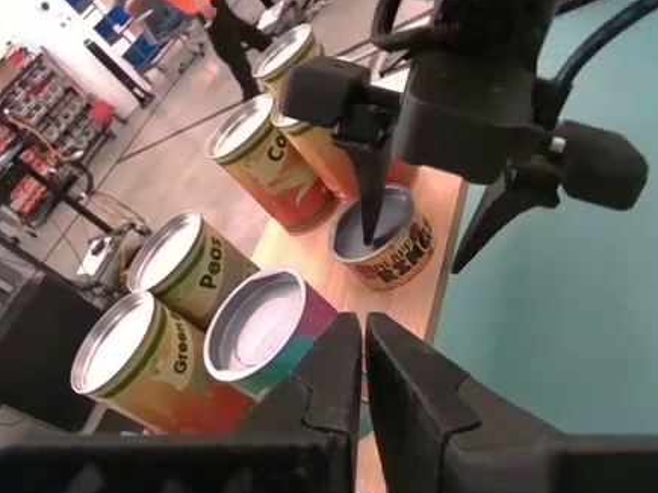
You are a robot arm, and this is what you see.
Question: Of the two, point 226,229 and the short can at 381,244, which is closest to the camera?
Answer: the short can at 381,244

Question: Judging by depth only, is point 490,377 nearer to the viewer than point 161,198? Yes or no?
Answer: yes

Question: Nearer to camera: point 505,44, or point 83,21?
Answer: point 505,44

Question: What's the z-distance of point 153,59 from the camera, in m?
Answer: 5.39 m

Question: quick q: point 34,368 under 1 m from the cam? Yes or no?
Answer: no

